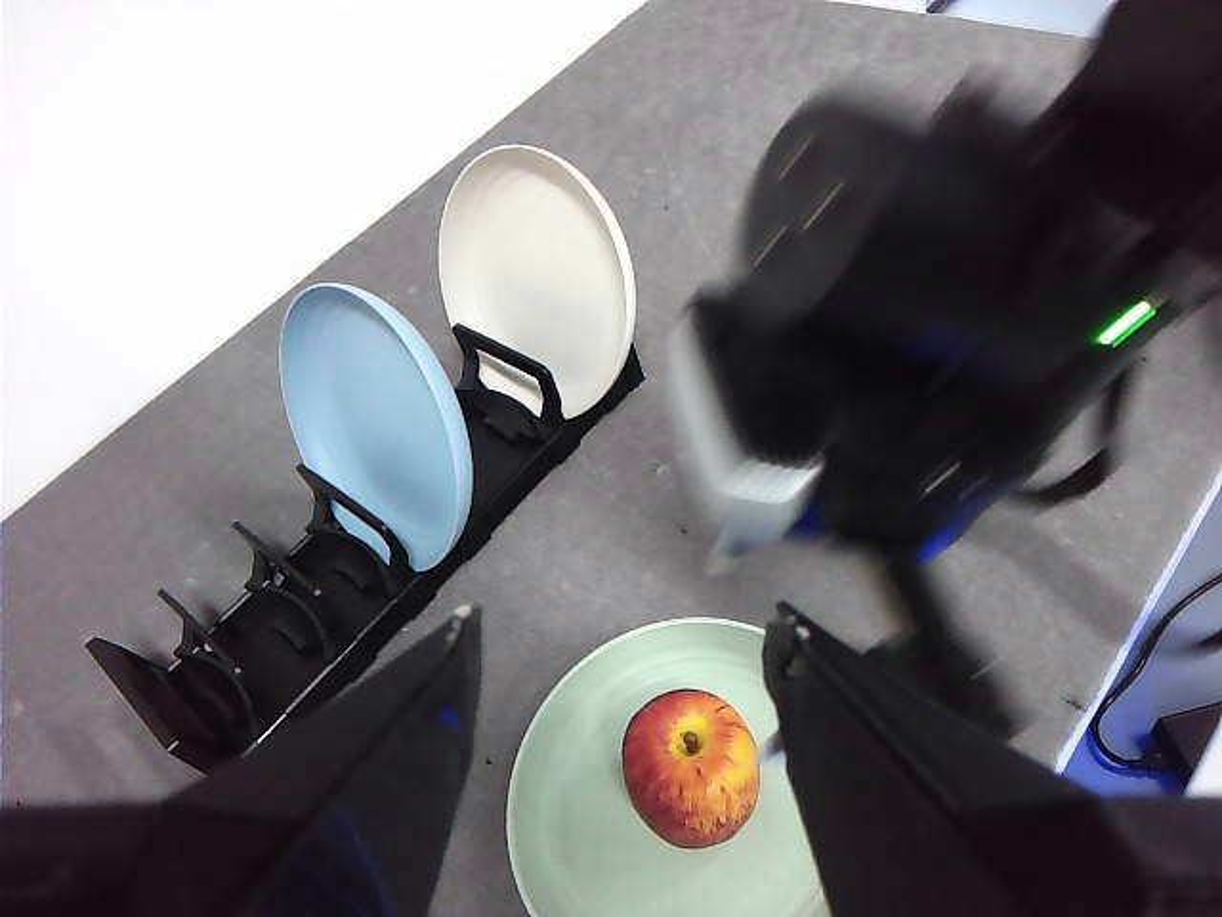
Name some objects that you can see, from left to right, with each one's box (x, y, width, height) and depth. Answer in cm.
- black dish rack: [86, 325, 557, 445], 59.3 cm
- light blue plate: [279, 283, 195, 286], 61.2 cm
- white plate: [439, 145, 197, 273], 65.7 cm
- light green plate: [506, 617, 323, 300], 48.1 cm
- red apple: [622, 690, 138, 158], 42.3 cm

